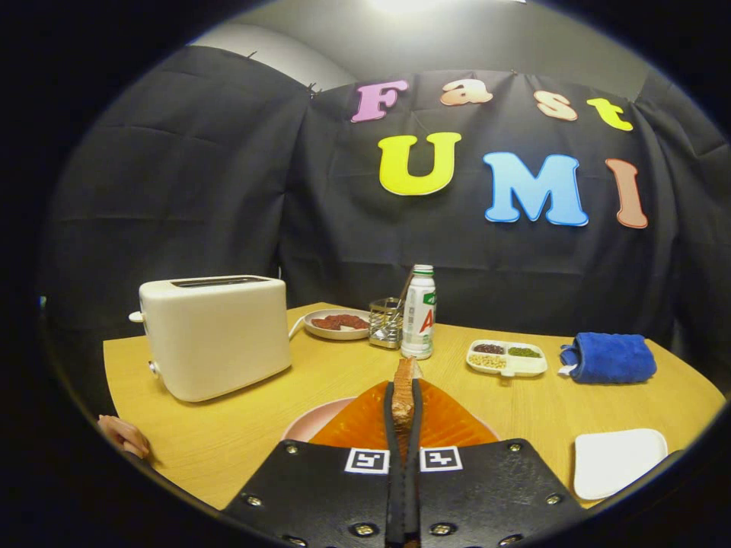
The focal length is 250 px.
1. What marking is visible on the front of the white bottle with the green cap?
A large red letter A
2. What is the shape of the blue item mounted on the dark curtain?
The letter M
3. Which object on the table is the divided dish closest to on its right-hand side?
The divided dish is next to the blue towel.
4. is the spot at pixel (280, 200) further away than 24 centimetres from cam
Yes.
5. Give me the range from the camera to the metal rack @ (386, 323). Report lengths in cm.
21.5 centimetres.
